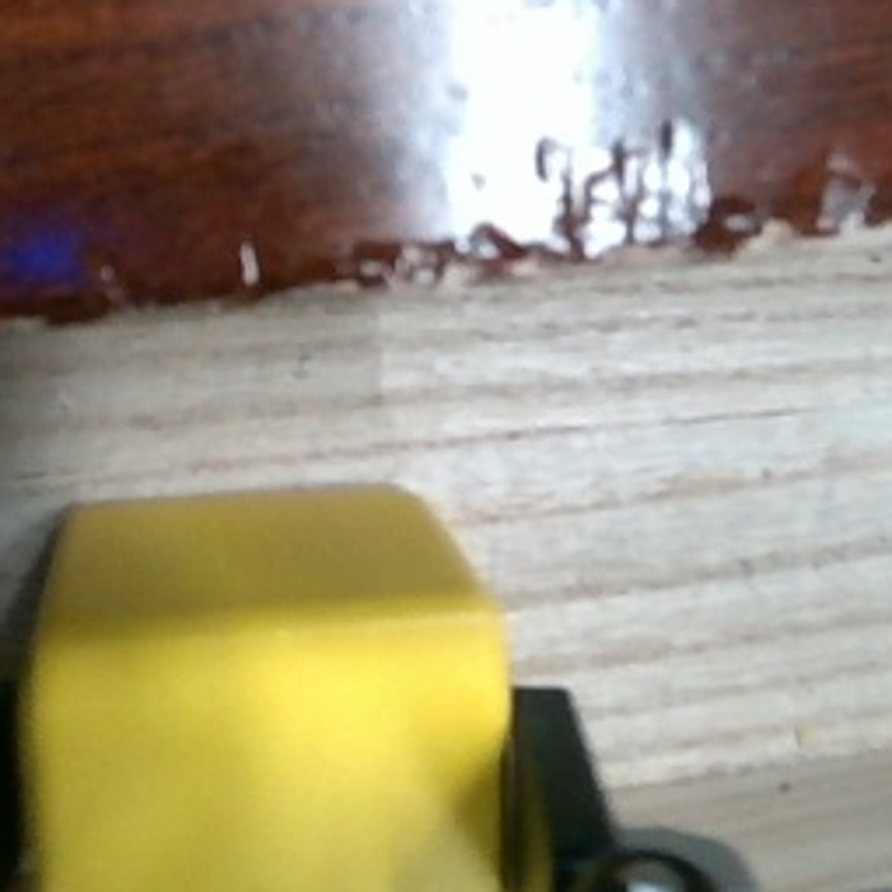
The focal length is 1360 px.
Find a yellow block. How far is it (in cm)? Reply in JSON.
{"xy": [264, 746], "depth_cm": 13.8}
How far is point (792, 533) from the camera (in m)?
0.197
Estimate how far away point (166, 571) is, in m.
0.156
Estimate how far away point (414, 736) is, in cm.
14.0
